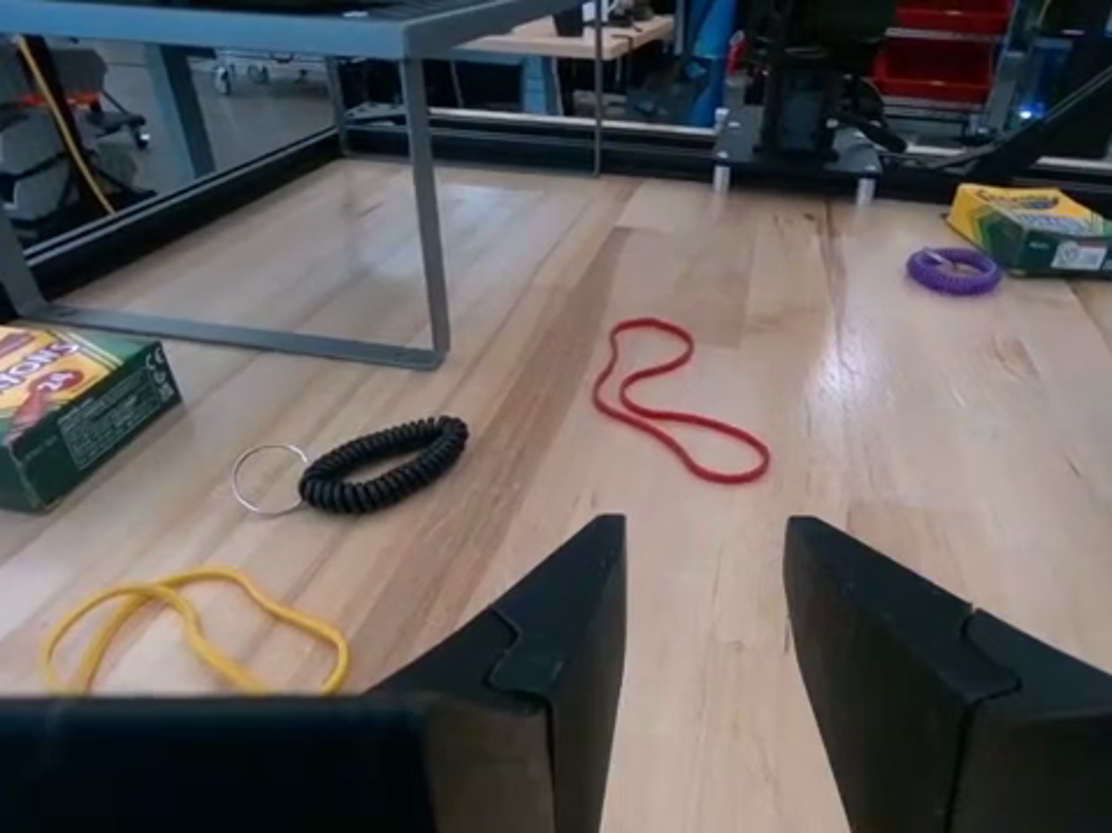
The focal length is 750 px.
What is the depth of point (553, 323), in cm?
37.2
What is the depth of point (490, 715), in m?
0.046
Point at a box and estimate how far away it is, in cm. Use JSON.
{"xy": [24, 402], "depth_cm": 24.7}
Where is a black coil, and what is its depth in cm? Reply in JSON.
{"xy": [432, 437], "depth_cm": 27.7}
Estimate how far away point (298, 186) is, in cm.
53.8
